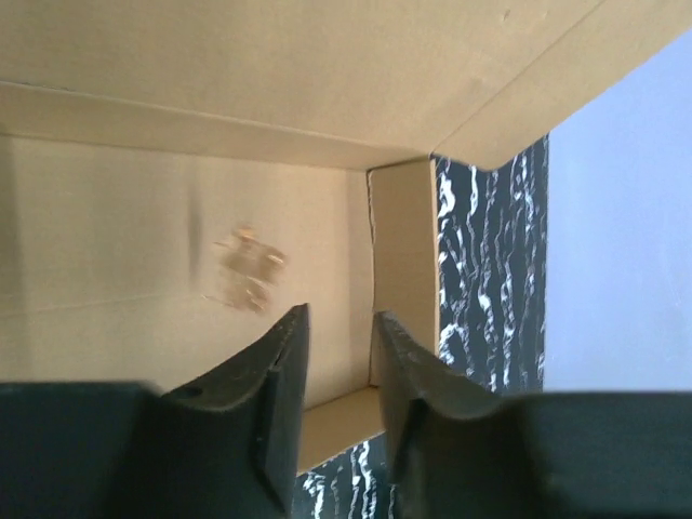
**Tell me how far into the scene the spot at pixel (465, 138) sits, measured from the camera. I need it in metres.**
0.286 m

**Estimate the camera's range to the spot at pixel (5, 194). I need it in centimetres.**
18.7 cm

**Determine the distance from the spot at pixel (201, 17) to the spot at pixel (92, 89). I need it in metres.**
0.050 m

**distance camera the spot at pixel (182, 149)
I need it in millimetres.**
232 mm

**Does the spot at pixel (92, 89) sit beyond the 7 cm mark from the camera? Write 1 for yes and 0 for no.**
1

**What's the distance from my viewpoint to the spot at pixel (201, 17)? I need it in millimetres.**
142 mm

